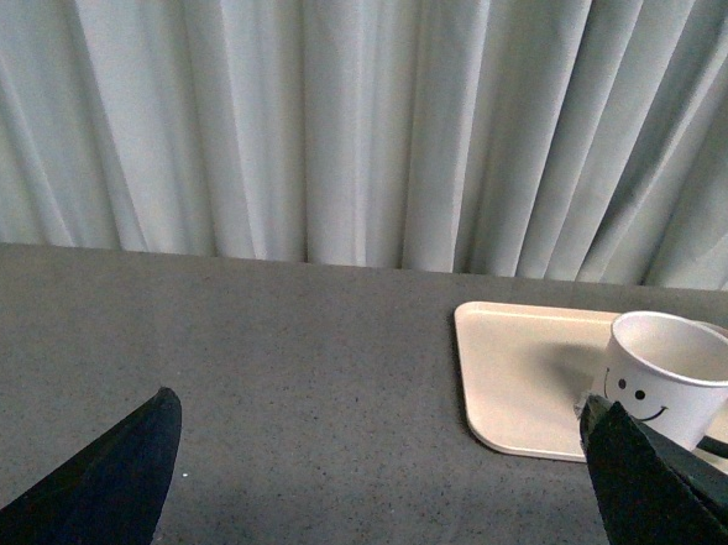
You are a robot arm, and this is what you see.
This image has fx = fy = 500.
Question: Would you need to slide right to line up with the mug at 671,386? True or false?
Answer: true

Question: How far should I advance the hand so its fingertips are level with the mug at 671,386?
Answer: about 19.4 cm

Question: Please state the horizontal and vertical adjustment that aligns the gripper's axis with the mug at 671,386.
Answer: right by 23.4 cm, down by 15.5 cm

